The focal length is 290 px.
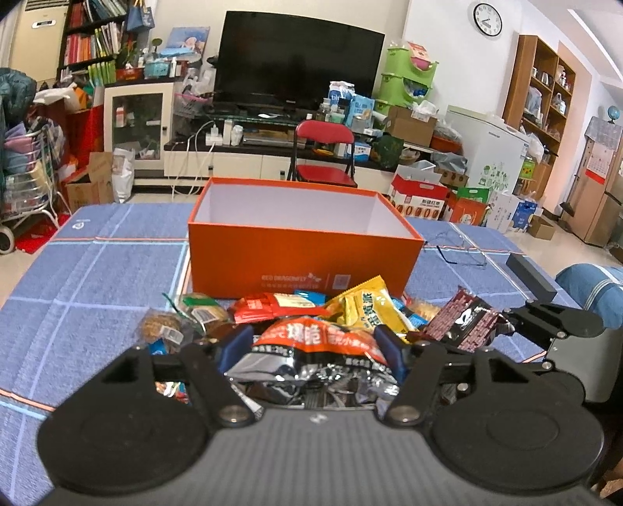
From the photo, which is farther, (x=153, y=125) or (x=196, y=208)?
(x=153, y=125)

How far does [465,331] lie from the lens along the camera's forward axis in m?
0.204

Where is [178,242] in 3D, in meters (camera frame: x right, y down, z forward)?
(-0.237, -0.026, 0.436)

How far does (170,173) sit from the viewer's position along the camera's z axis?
4.739 ft

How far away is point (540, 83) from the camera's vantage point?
69.88 inches

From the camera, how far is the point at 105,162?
1.170 m

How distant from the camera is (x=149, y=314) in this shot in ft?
0.880

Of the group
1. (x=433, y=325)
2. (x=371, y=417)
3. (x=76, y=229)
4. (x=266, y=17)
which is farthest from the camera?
(x=266, y=17)

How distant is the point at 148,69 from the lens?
1184 millimetres

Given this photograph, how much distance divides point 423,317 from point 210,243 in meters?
0.277

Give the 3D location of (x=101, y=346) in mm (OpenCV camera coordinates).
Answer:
(-243, 97, 238)

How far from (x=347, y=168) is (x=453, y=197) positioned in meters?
0.754

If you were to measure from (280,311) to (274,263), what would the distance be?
3.48 inches

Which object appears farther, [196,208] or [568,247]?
[568,247]

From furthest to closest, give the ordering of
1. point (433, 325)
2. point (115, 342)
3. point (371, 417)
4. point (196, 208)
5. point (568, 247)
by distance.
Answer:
point (568, 247) > point (196, 208) > point (115, 342) > point (433, 325) > point (371, 417)

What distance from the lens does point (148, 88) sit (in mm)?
1236

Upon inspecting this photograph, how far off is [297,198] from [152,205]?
0.322m

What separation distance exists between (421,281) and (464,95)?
2335 millimetres

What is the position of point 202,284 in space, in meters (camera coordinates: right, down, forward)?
(-0.145, 0.031, 0.329)

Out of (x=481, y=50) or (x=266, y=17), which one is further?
(x=481, y=50)

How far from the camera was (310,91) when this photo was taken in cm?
163.0

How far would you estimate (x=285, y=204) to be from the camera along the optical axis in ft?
1.532

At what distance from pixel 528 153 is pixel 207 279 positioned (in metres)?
2.913
